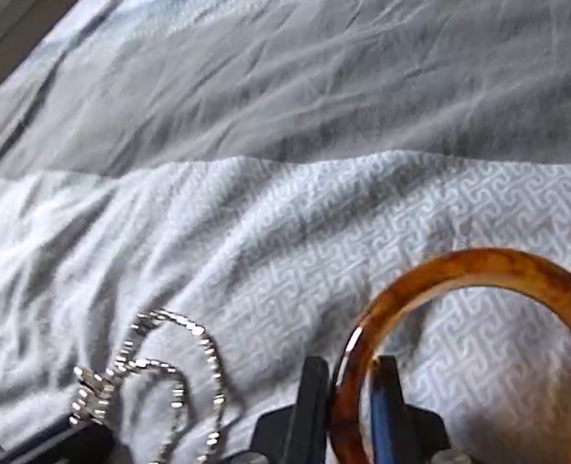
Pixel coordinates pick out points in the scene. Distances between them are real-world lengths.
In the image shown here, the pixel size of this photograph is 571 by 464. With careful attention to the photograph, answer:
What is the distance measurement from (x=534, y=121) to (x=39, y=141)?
1.318 ft

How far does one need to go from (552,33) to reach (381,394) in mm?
176

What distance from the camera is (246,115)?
0.244 metres

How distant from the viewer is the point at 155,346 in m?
0.184

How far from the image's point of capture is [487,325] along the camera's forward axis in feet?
0.415

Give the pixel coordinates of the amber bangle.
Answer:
[515,266]

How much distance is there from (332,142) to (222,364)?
0.326ft

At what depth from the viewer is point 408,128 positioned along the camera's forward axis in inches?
7.21

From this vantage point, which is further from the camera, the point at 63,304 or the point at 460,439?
the point at 63,304

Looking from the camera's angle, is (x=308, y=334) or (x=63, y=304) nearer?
(x=308, y=334)

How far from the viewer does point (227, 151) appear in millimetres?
233

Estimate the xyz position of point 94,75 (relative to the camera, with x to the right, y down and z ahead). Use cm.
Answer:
(-18.7, -14.9, 42.5)

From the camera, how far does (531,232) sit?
0.443 feet

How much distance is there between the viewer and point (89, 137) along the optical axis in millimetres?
336

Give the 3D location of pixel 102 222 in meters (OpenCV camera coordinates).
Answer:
(-0.102, -0.005, 0.256)

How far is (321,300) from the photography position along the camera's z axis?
159mm

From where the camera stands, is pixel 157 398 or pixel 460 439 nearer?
pixel 460 439

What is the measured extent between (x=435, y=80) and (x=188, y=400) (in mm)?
161
